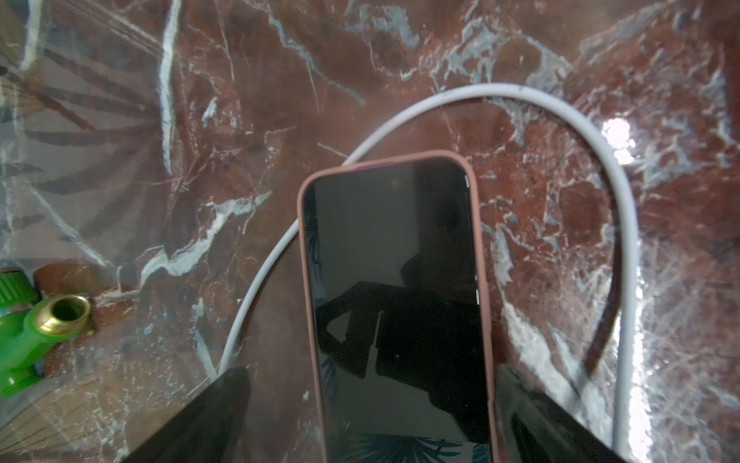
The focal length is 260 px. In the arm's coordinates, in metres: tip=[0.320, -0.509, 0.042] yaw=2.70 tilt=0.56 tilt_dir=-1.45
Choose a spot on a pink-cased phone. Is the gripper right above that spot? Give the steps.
Pink-cased phone: at (438, 153)
Where the gripper would land: (382, 354)
Offset right in the image: about 0.023 m
Offset up in the image: about 0.080 m
Image right, in the arm's axes = (cos(yaw), sin(yaw)) = (cos(2.70), sin(2.70)) = (-0.904, 0.427)
Image up, in the arm's axes = (-sin(yaw), cos(yaw)) = (-0.427, -0.904)
Move = offset right * image right + offset up * image up = 0.023 * (-0.904, 0.427) + 0.080 * (-0.427, -0.904) = (-0.055, -0.062) m
Goal = tip + move = (0.320, -0.509) + (-0.055, -0.062) = (0.265, -0.571) m
Length of the move = sqrt((-0.055)^2 + (-0.062)^2) = 0.083 m
Lined up (within 0.02 m)? 0.083 >= 0.02, so no
